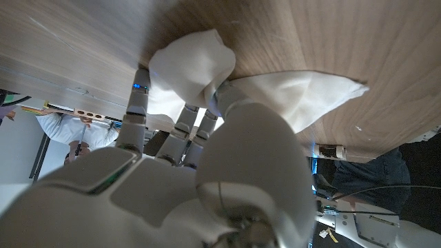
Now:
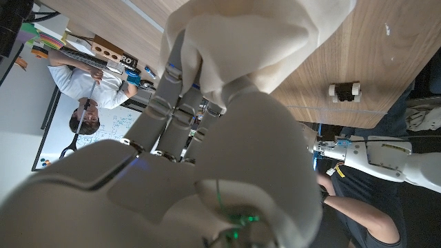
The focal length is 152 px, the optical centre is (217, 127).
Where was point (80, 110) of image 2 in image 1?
[72, 155]
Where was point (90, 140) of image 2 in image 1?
hidden
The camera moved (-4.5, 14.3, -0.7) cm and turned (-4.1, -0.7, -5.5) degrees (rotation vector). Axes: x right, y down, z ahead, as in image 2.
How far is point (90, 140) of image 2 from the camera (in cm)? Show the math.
Match in image 1: hidden, so can't triangulate
Depth ≈ 164.5 cm
